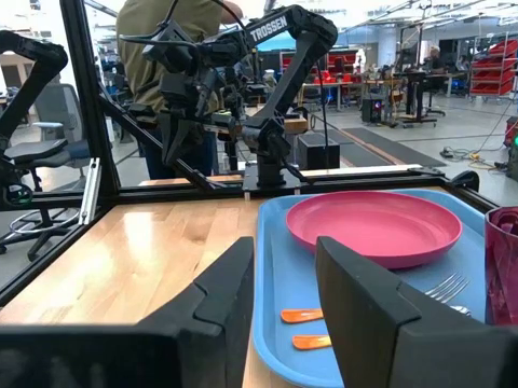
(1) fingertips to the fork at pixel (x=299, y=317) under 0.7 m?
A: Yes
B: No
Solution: A
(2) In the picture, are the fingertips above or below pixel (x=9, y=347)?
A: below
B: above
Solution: B
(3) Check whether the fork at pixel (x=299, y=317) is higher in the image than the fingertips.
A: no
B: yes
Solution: A
